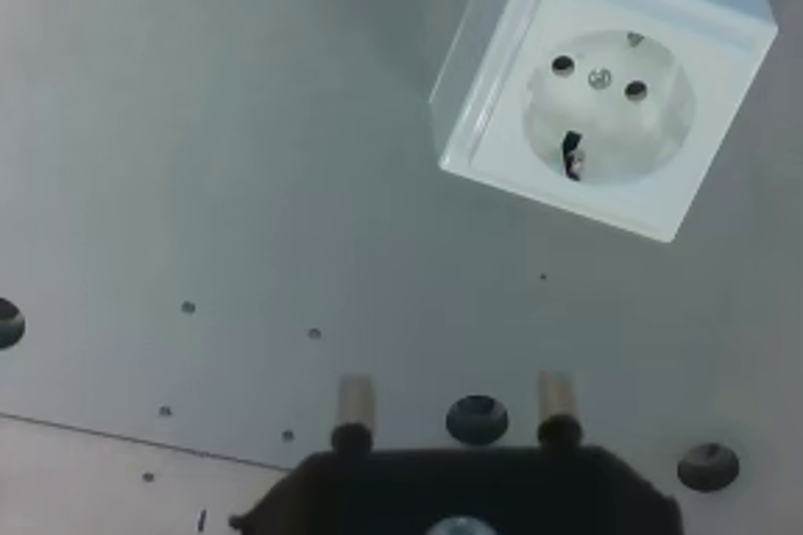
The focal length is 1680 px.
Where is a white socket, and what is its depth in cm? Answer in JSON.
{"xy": [617, 34], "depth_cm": 39.1}
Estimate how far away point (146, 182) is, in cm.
45.1
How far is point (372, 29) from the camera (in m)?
0.432
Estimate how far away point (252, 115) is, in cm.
44.3
